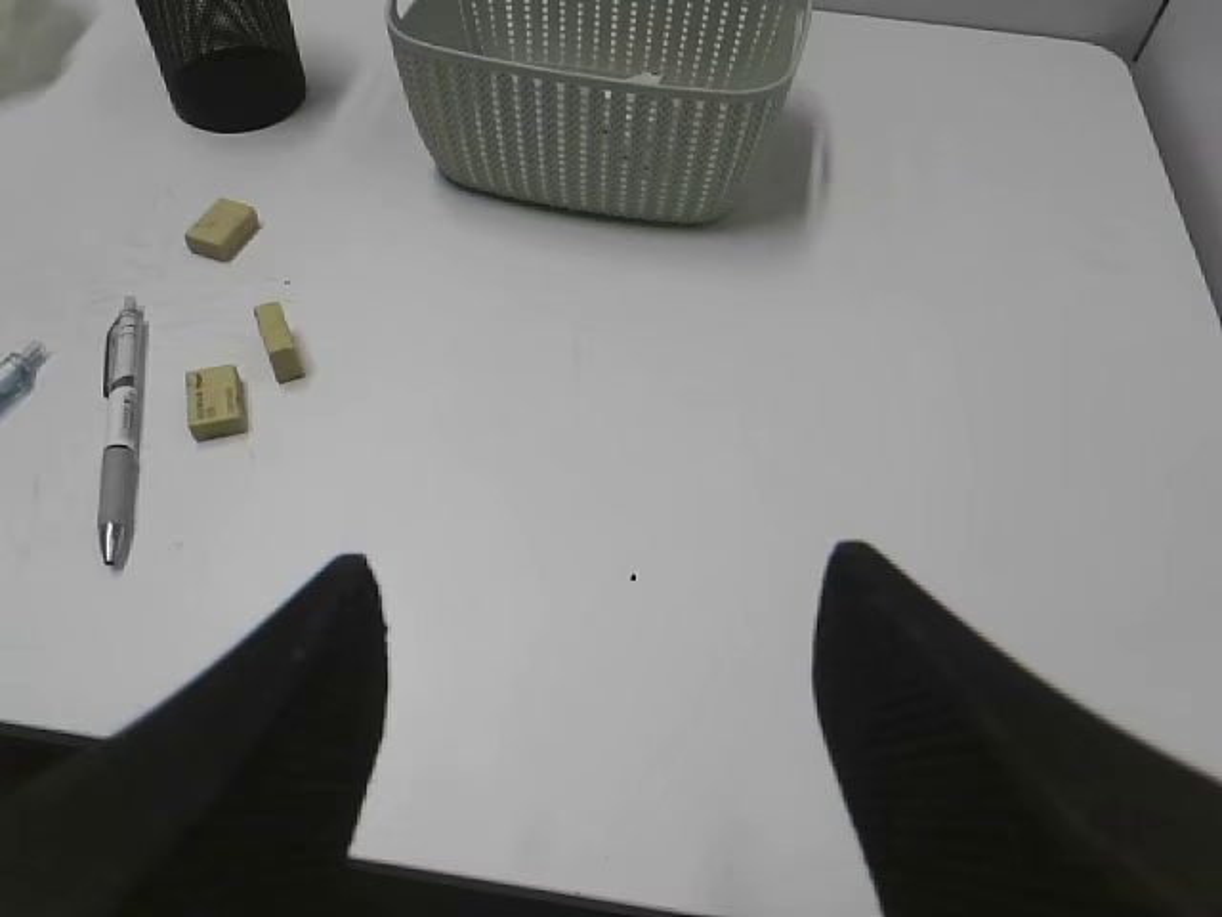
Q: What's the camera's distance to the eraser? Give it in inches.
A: Looks like 16.0 inches.
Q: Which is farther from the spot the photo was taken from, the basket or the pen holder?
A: The pen holder sits farther back.
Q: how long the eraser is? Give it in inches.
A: I'd put the eraser at 1.3 inches.
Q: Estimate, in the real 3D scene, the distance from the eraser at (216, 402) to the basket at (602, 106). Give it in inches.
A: It comes to 8.7 inches.
